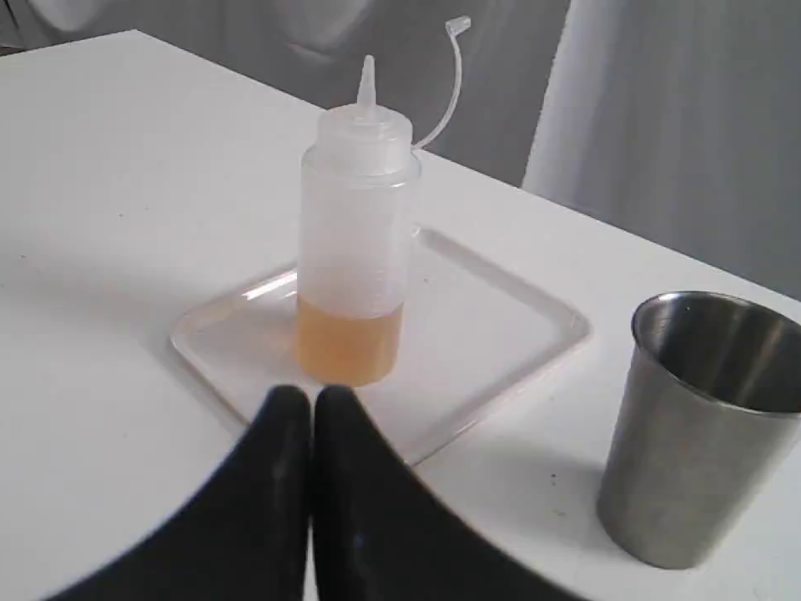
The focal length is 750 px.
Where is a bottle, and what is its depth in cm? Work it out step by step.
Location: (360, 161)
Edges: (302, 178), (412, 204)
Size in pixels = sqrt((412 - 302)^2 + (204 - 178)^2) = 113 px
Actual size ≈ 6.5 cm
Depth = focal length * actual size / size in pixels = 750 * 6.5 / 113 = 43.1 cm
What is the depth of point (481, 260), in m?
0.621
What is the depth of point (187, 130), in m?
0.814
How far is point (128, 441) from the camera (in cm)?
43.5
